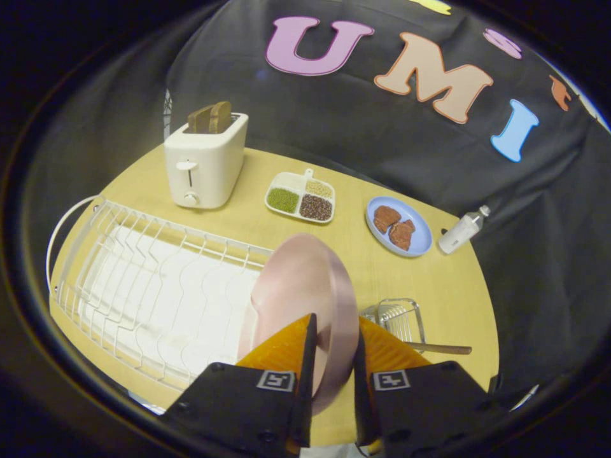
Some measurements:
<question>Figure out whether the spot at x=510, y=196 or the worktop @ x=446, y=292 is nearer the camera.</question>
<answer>the worktop @ x=446, y=292</answer>
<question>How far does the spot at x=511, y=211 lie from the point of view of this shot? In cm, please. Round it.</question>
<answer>Approximately 57 centimetres.</answer>
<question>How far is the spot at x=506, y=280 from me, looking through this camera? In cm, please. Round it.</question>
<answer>Estimated at 56 centimetres.</answer>
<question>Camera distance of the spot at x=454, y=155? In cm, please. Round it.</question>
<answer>55 centimetres or so.</answer>
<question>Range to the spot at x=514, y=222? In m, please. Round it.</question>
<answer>The depth is 0.58 metres.</answer>
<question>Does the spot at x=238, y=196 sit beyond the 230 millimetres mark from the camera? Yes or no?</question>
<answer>Yes</answer>
